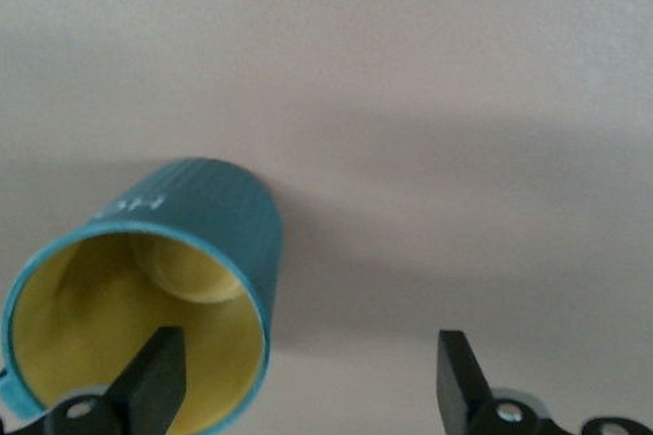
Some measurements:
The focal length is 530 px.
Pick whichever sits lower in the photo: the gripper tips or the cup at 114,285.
The gripper tips.
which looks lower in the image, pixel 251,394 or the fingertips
Pixel 251,394.
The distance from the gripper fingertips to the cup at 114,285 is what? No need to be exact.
Roughly 12 cm.
